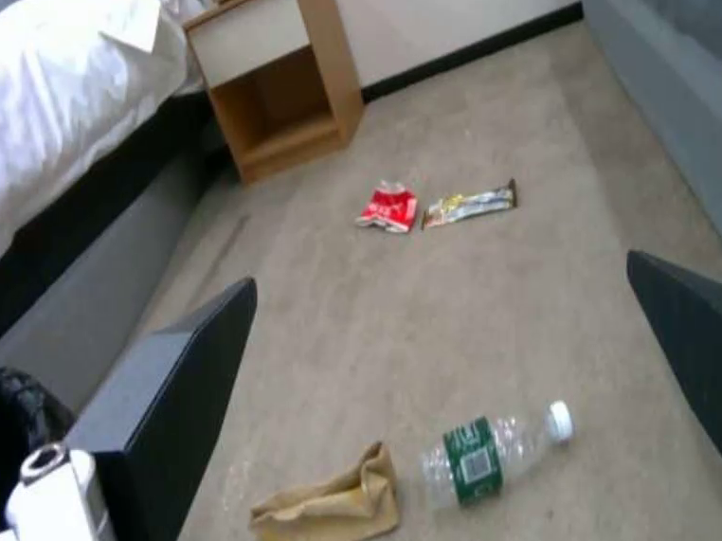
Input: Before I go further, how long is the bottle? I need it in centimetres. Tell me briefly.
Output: 17.5 cm or so.
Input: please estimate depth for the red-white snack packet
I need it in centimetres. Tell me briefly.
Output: Estimated at 110.3 cm.
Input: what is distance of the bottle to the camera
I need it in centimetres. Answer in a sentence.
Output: The bottle sits about 51.5 cm away.
